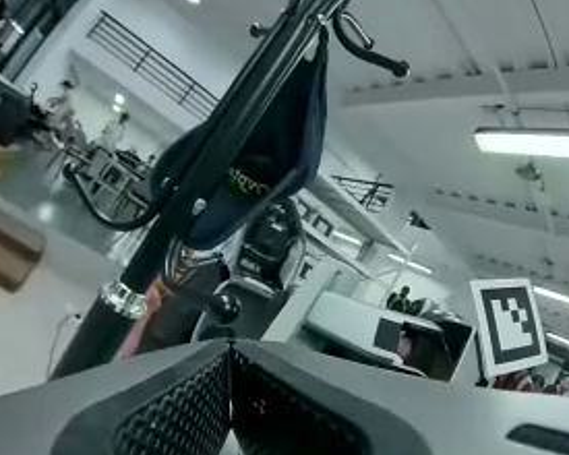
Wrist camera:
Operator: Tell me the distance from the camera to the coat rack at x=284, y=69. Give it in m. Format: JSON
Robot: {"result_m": 0.31}
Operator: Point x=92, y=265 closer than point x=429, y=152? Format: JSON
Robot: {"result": true}
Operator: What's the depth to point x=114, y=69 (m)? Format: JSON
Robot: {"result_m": 5.65}
